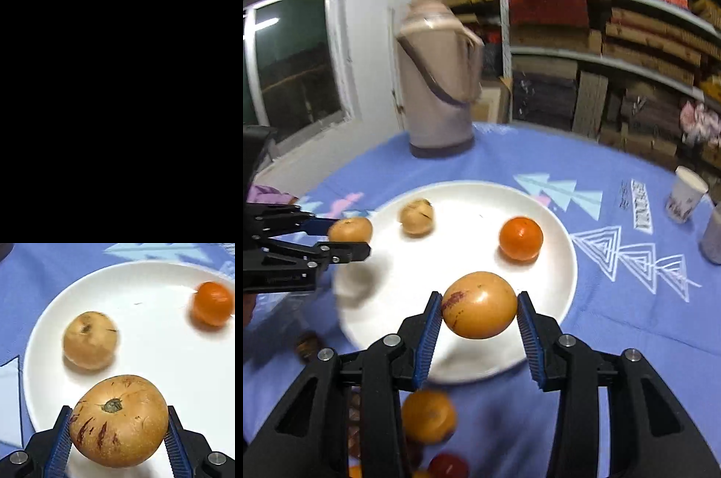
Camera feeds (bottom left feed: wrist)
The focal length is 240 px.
Width of the small tan fruit at pixel (90, 340) greater than 0.02 metres? (yes/no)
yes
I'm curious how wide the tan streaked fruit at pixel (120, 420) is. A rough figure will do.
0.04 metres
Checking: how far is the tan streaked fruit at pixel (120, 420) from my camera right now? A rough figure will do.
It's roughly 0.10 metres from the lens.
